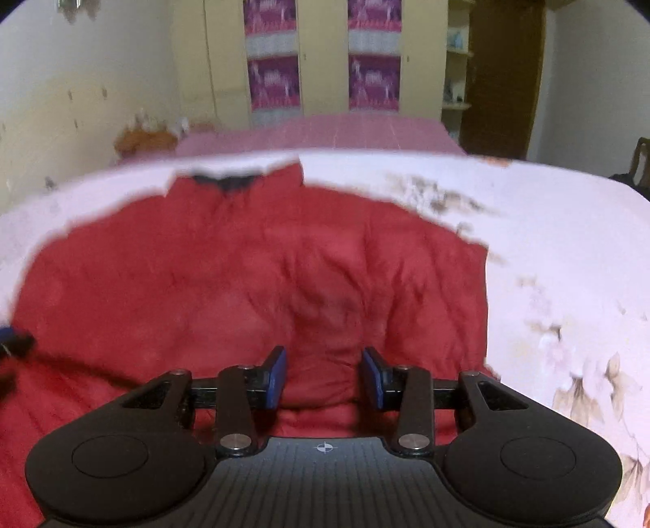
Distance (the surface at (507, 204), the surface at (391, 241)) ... 217 mm
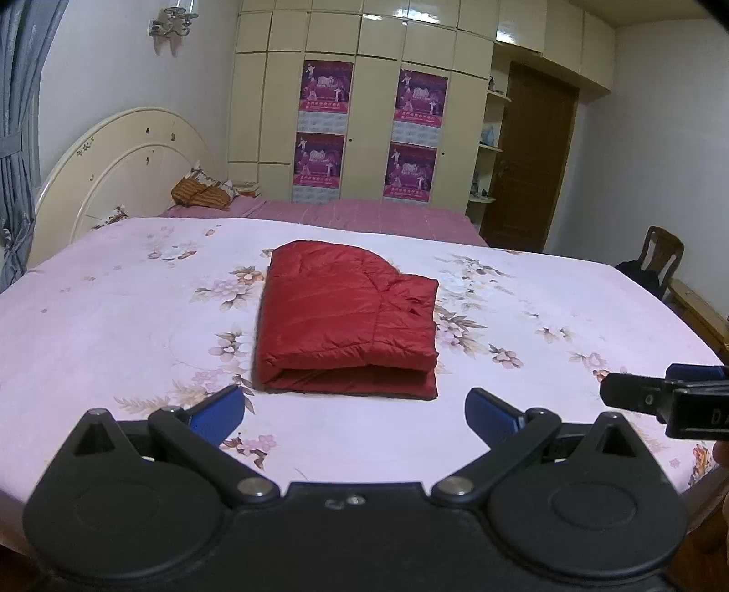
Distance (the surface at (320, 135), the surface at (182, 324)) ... 2517 mm
